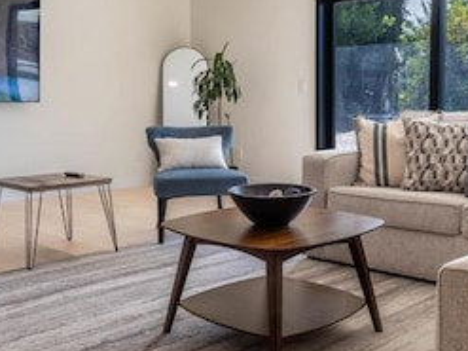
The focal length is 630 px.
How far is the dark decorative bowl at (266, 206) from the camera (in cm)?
244.1
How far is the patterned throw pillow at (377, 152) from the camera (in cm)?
358.0
